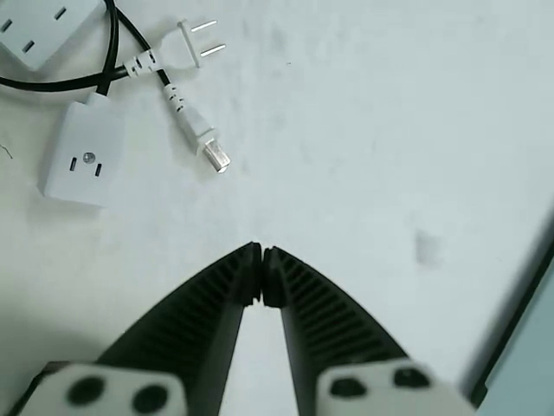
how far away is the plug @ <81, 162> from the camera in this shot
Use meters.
0.188 m
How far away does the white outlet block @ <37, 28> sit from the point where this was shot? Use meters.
0.176 m
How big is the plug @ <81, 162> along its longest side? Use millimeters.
53 mm
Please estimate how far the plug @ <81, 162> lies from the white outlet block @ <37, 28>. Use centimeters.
6.3 cm
